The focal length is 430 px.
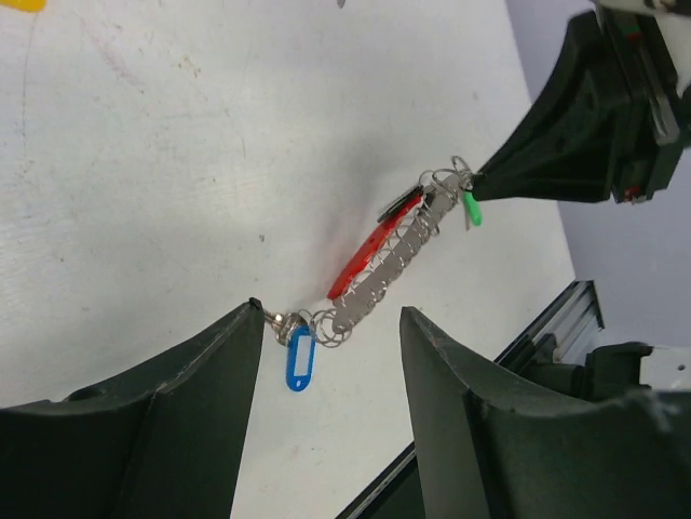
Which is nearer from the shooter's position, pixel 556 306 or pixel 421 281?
pixel 421 281

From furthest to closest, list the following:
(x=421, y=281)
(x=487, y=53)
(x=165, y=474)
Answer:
1. (x=487, y=53)
2. (x=421, y=281)
3. (x=165, y=474)

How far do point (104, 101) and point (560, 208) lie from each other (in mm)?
723

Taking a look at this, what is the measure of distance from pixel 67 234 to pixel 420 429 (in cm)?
21.6

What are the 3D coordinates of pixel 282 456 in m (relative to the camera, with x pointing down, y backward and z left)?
(0.137, -0.301, 0.043)

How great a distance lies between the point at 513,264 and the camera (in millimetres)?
571

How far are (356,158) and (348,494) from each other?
0.937 ft

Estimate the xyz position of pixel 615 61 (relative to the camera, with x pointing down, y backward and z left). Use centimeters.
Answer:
(-8.7, -18.1, -11.8)

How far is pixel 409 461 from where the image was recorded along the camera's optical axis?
392 millimetres

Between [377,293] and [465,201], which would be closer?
[377,293]

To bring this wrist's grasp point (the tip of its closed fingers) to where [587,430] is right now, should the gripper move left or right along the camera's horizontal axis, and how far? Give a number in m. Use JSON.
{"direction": "right", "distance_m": 0.028}

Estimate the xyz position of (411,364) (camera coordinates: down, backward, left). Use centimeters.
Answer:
(2.9, -12.4, -2.0)

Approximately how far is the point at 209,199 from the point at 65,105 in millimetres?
95

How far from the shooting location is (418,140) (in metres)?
0.46

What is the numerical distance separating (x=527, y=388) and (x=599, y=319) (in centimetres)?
81.3

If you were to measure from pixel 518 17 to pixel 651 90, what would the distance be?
2.096 feet

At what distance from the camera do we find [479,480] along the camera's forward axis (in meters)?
0.06

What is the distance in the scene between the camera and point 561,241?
2.292ft

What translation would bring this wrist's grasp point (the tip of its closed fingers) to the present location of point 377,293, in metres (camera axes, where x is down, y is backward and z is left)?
(0.002, -0.124, -0.027)

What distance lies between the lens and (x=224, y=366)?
106 millimetres

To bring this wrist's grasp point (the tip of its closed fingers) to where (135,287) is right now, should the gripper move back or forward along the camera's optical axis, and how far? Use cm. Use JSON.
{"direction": "forward", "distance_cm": 10.0}

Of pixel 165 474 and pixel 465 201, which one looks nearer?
pixel 165 474

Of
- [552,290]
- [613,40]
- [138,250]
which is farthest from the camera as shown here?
[552,290]

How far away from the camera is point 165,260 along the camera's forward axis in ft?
0.86

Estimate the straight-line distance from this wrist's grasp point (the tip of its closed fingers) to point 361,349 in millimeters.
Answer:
224

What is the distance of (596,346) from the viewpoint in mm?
748

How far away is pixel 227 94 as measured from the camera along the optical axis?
1.008 feet
